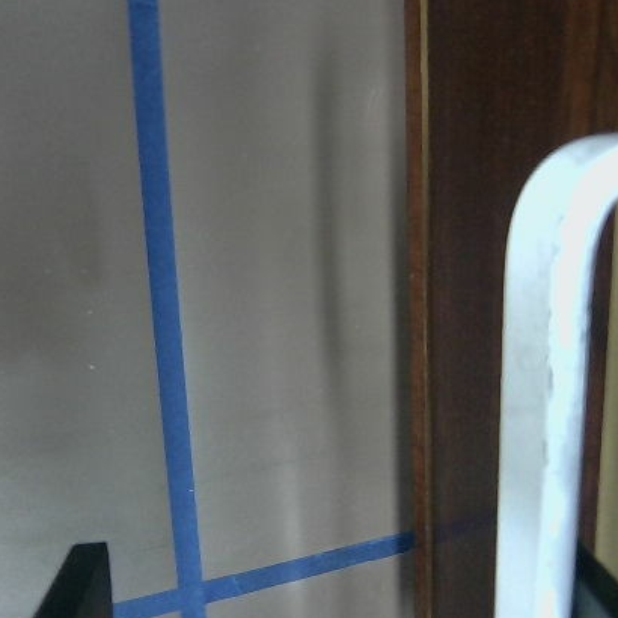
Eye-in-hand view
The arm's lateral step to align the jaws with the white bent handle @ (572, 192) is 4 centimeters to the right.
